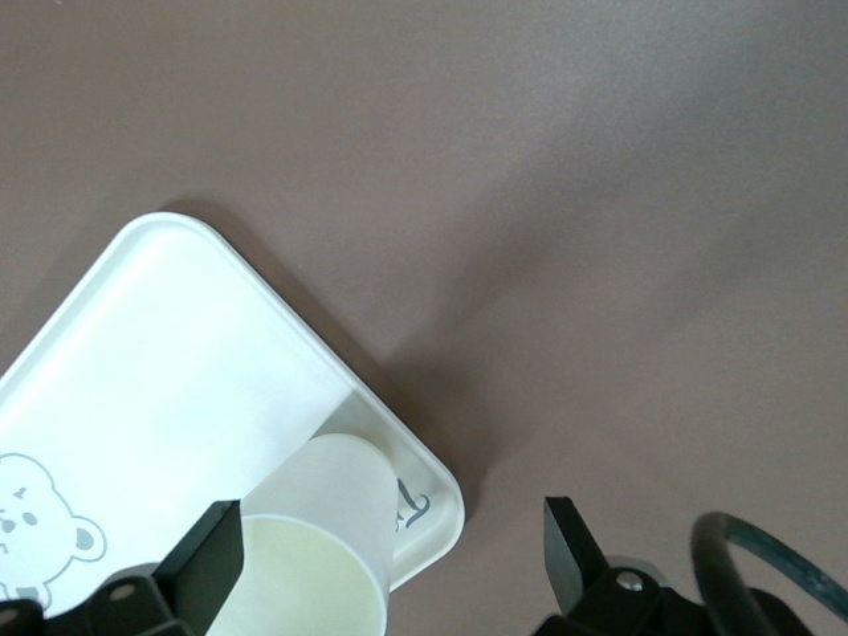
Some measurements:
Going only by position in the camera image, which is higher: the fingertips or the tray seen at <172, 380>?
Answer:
The tray seen at <172, 380>
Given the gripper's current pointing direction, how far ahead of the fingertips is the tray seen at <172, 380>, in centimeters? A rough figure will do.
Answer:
10 cm
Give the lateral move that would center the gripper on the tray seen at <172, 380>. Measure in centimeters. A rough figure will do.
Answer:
Left: 12 cm
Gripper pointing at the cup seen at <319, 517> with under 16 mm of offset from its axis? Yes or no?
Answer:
No
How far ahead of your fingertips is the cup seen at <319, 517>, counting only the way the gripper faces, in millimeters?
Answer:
10 mm
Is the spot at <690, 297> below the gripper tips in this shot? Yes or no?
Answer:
No
